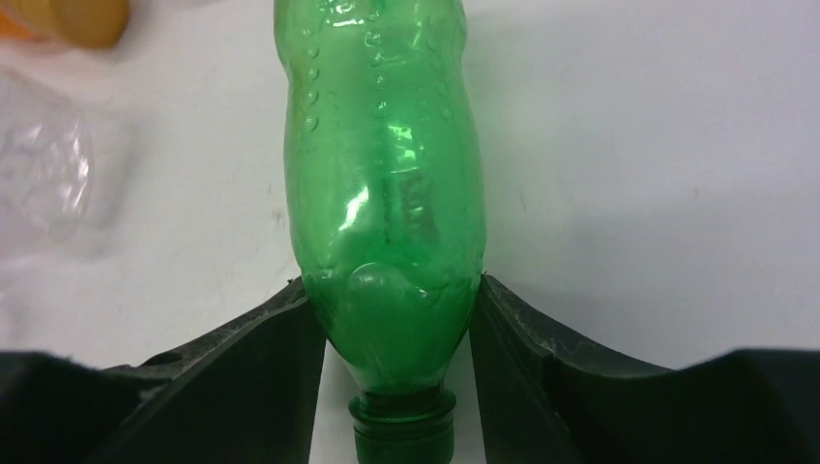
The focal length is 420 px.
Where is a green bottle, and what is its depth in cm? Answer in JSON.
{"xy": [382, 174], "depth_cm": 10.8}
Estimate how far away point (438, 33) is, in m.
0.116
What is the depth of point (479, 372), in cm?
13.0
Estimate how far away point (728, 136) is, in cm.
15.4
